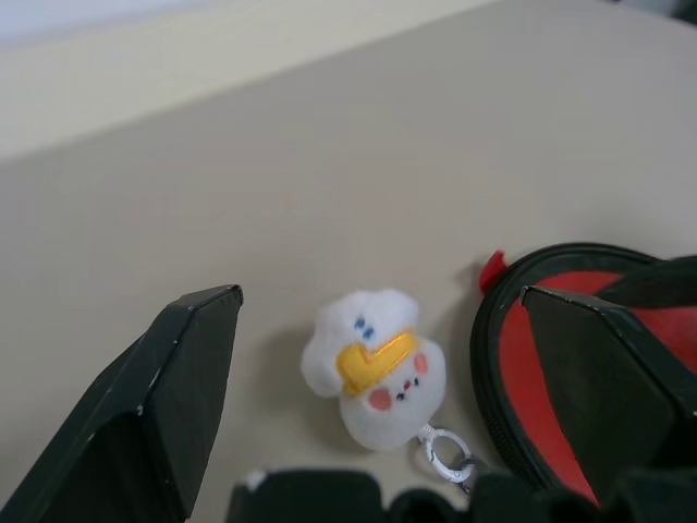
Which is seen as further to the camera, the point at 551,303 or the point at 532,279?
the point at 532,279

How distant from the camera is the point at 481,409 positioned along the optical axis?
0.189 m

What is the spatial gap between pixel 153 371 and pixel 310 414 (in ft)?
0.439

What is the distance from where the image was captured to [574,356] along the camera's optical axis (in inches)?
3.22

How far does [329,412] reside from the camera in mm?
190

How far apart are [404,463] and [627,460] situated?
122 mm

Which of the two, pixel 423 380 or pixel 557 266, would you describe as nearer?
pixel 423 380

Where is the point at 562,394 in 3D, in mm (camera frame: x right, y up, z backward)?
(43, -26, -85)

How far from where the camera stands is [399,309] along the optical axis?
0.621 feet

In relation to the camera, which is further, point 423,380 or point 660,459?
point 423,380

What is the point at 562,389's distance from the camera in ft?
0.279

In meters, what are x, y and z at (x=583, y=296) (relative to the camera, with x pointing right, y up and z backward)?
(0.049, -0.007, -0.089)

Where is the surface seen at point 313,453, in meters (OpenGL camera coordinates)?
(-0.014, -0.078, -0.175)

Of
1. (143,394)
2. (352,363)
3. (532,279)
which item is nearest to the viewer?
(143,394)

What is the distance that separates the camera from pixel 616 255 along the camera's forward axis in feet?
0.792

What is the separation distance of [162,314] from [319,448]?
0.124 m

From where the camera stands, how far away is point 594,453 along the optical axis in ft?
0.242

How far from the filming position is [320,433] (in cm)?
18.2

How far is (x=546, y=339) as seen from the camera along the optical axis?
0.094m

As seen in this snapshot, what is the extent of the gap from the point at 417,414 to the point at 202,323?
122 millimetres

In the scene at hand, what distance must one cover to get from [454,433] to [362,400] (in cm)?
4.7

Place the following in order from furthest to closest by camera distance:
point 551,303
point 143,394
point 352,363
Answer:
point 352,363 → point 551,303 → point 143,394

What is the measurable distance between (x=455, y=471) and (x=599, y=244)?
15.6 cm
